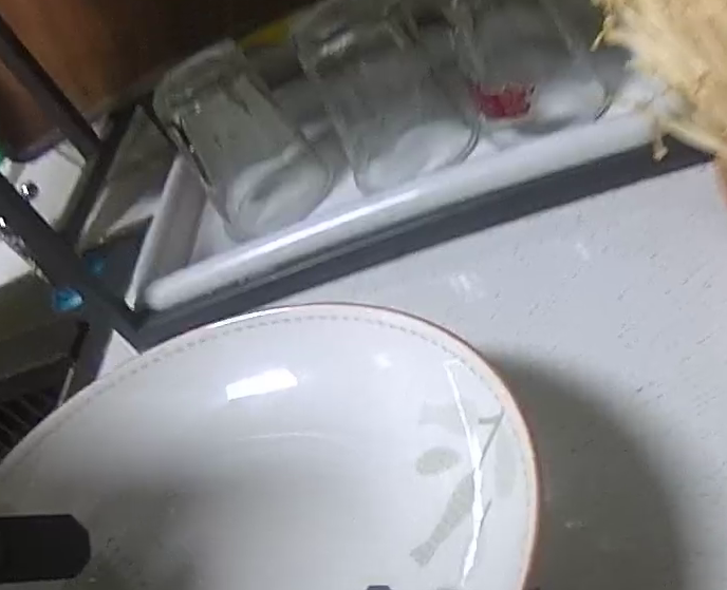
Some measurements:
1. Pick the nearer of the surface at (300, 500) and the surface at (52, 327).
The surface at (300, 500) is the nearer one.
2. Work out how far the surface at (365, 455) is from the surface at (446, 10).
214 mm or so.
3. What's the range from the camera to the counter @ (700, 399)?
Looks like 232 mm.
